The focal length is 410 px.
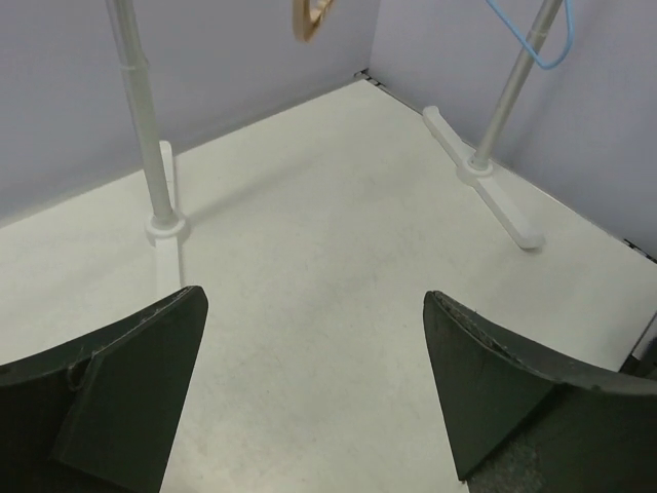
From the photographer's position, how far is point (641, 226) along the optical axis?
68.2cm

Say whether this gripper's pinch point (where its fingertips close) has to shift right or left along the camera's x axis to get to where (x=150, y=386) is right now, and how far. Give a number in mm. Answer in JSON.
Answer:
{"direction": "left", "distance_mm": 41}

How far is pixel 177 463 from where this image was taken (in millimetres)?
409

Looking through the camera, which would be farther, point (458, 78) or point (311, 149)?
point (458, 78)

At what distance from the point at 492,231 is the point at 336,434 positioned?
0.406 m

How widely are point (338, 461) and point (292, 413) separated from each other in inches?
2.77

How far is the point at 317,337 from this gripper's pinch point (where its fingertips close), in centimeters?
37.1

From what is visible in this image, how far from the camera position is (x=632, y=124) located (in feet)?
2.043

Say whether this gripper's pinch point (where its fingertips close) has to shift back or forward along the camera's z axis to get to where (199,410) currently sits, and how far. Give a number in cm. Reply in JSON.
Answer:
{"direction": "forward", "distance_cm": 29.4}

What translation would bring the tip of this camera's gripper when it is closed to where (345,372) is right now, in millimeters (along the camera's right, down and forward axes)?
(28, 128, 335)

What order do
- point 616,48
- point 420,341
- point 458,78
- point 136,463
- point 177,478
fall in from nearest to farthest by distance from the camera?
point 136,463 < point 177,478 < point 420,341 < point 616,48 < point 458,78

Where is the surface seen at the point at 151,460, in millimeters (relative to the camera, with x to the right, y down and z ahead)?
(-46, 55, 106)

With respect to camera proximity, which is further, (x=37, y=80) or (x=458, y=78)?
(x=458, y=78)

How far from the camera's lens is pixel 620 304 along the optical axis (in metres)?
0.583

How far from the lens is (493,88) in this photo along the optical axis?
758mm

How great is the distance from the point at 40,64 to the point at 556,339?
2.522 feet

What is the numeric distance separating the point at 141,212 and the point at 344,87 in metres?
0.519

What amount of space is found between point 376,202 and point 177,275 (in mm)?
331

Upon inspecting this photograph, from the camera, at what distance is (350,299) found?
548mm

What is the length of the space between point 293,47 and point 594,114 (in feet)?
1.793

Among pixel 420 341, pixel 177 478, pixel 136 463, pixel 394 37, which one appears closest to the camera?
pixel 136 463

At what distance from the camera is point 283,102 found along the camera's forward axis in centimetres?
84.9

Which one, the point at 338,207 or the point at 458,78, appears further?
the point at 458,78

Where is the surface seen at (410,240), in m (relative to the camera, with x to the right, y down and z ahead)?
(0.129, -0.016, 0.623)

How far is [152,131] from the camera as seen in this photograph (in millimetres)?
454

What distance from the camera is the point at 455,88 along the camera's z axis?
2.689ft

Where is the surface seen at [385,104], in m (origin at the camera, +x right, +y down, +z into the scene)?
(0.126, -0.313, 0.858)
